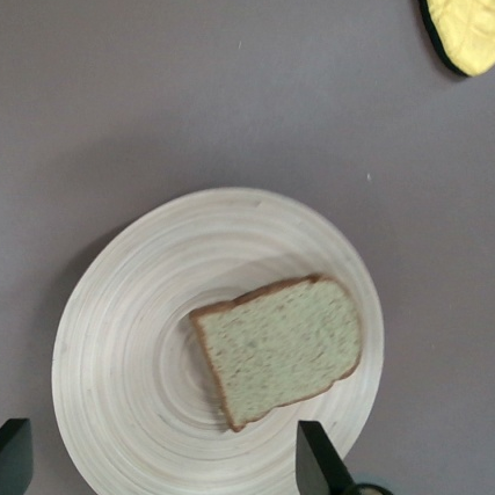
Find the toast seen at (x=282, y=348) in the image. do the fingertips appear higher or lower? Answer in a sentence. In the image, the fingertips appear lower than the toast seen at (x=282, y=348).
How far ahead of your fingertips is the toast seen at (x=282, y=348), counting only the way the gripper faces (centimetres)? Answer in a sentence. Ignoring sideways offset, the toast seen at (x=282, y=348) is ahead of the fingertips along the approach axis by 23.4cm.
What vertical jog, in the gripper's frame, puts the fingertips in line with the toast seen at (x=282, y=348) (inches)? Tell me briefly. Move 0.8in down.
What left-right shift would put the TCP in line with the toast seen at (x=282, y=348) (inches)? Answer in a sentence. The side offset from the fingertips to the toast seen at (x=282, y=348) works out to 3.5in right.
